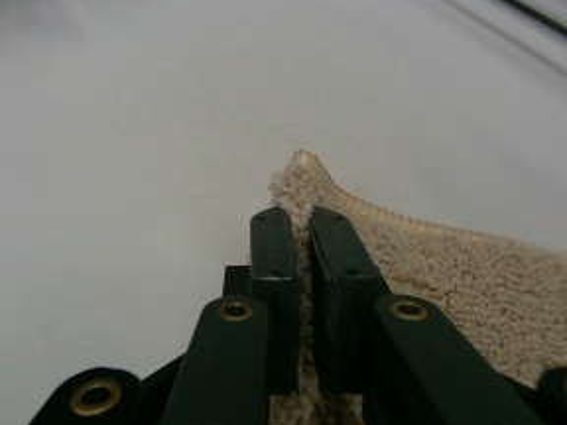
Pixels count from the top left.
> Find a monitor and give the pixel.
Not in this picture.
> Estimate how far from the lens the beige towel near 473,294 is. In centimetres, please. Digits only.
13.4
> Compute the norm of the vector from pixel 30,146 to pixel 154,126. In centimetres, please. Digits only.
5.9
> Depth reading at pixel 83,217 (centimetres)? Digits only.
17.3
